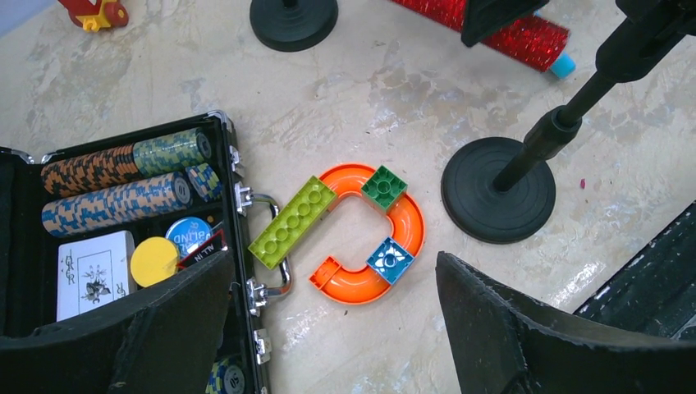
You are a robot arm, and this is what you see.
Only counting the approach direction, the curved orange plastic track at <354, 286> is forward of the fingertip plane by 8.1cm.
